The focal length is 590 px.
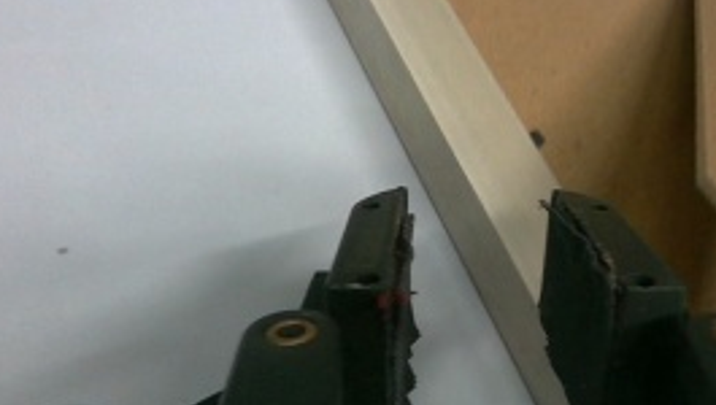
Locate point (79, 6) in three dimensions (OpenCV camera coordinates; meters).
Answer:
(-0.069, -0.049, 0.157)

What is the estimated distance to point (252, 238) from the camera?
0.14 m

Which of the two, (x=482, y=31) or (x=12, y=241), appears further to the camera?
(x=482, y=31)

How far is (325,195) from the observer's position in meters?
0.14

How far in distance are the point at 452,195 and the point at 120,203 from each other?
2.91 inches

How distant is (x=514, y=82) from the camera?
163mm

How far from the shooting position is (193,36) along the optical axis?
0.16 meters

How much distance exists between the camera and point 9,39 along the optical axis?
14.8cm

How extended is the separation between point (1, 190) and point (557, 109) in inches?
5.35

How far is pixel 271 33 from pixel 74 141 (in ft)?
0.19

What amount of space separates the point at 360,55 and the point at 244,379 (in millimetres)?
120

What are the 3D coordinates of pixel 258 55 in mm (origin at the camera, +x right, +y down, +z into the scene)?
(-26, -39, 162)

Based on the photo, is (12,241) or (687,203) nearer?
(12,241)

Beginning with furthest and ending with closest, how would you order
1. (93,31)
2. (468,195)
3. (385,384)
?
(93,31), (468,195), (385,384)

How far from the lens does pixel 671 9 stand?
195 mm

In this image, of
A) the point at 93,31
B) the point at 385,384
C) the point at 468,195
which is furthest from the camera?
the point at 93,31

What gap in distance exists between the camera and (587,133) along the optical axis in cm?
16.1

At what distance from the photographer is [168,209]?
0.13 metres

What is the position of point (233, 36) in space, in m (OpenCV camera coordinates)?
(-0.033, -0.044, 0.163)

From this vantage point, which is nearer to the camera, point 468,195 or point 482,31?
point 468,195

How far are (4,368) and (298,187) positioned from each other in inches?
2.67

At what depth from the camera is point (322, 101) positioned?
15.9 centimetres
